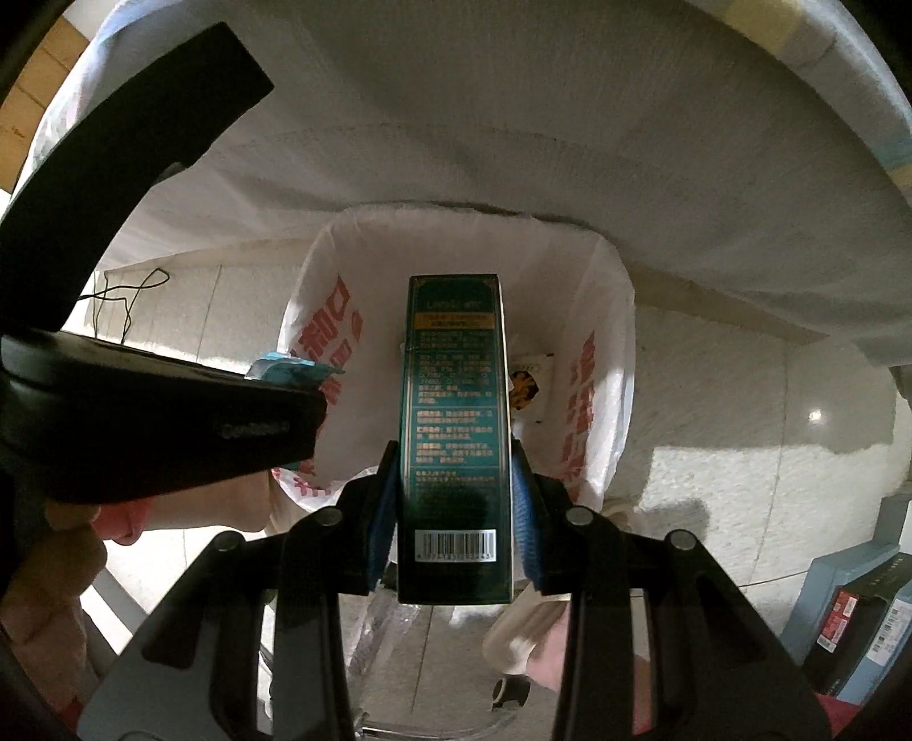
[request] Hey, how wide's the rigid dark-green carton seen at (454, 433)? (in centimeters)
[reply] around 3.5 cm
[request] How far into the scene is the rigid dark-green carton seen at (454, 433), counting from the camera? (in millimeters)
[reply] around 110 mm
